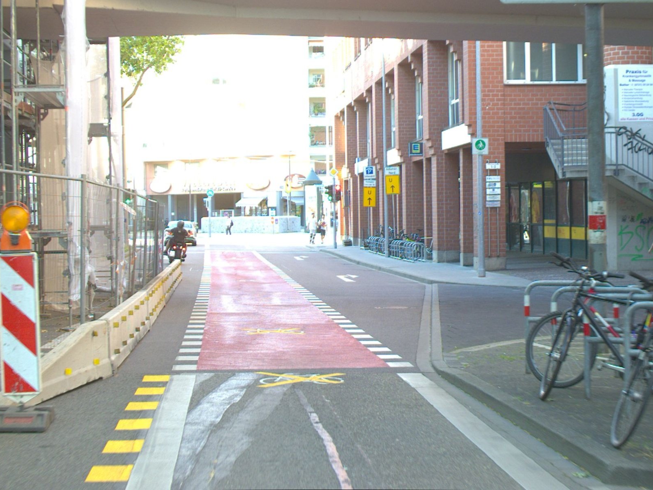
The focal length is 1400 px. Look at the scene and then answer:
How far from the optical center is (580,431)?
9799mm

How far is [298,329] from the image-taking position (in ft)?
67.2

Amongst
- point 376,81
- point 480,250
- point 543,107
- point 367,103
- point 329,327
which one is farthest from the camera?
point 367,103

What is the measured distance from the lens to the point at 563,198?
48.6 meters

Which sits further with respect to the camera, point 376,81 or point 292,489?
point 376,81

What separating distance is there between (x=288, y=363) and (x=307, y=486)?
723cm

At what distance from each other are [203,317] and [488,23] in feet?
23.2

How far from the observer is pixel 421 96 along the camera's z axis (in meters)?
54.3

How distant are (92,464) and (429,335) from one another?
11.1m

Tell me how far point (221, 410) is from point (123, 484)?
3322mm

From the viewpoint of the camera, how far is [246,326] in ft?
69.2

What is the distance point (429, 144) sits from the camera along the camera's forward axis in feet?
168

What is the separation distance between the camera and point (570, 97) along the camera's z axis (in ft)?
130

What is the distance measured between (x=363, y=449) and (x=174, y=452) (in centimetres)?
129

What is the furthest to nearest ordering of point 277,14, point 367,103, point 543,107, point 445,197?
1. point 367,103
2. point 445,197
3. point 543,107
4. point 277,14

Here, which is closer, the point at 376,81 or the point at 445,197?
the point at 445,197

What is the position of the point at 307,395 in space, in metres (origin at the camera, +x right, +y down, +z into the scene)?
(-0.18, 1.35, 12.65)

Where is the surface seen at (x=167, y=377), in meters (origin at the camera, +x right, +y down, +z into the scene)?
(-1.59, 1.32, 14.10)

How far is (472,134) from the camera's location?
42878 millimetres

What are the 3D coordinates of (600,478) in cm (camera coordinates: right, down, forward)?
(166, 140, 846)

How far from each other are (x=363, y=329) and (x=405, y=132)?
41.9m

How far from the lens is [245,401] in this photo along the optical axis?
12.1 meters

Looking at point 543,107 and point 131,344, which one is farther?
point 543,107
